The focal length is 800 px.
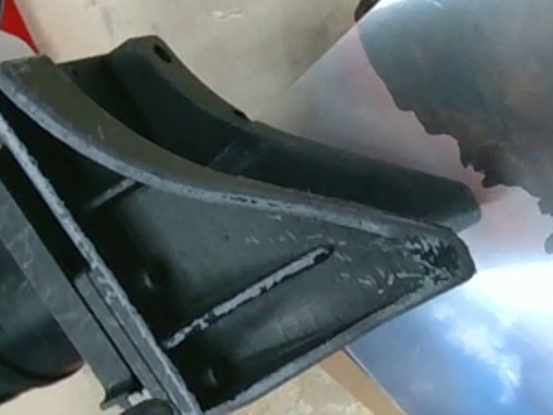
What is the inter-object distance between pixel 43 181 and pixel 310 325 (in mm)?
73

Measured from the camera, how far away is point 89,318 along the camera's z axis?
209mm

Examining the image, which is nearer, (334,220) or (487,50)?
(334,220)

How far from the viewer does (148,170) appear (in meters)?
0.193

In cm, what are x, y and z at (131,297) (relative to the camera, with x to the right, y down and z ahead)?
(-3.5, 2.3, 20.2)

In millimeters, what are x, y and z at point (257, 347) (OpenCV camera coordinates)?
(-5, 36, 205)

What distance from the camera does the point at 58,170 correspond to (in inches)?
7.92

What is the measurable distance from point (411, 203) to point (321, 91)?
0.220ft

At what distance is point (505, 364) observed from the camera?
0.850ft

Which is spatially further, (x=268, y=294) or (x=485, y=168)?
(x=485, y=168)

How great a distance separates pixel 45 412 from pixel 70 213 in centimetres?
32.6

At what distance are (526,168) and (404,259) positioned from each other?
6.6 centimetres

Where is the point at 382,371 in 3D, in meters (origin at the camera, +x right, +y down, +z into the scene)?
(0.040, 0.062, 0.297)

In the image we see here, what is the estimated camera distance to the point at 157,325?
0.665 feet

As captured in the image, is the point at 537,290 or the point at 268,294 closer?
the point at 268,294

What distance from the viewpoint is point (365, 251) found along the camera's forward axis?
0.194m

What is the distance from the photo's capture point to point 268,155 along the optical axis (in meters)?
0.241

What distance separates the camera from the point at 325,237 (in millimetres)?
195

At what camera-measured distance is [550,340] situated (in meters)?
0.245

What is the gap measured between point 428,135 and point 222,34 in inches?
3.75

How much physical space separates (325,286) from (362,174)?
0.051 meters
